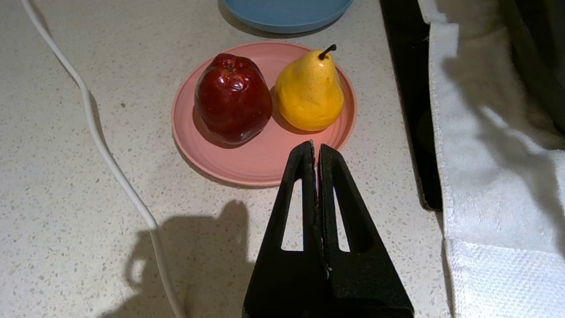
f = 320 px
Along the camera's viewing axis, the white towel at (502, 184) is 29.8 centimetres out.
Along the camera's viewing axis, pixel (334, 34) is 42.8 centimetres out.
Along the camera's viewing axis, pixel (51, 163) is 34.2 centimetres out.
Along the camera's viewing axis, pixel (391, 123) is 34.7 centimetres out.
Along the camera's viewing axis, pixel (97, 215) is 30.9 centimetres out.
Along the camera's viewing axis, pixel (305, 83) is 31.3 centimetres out.
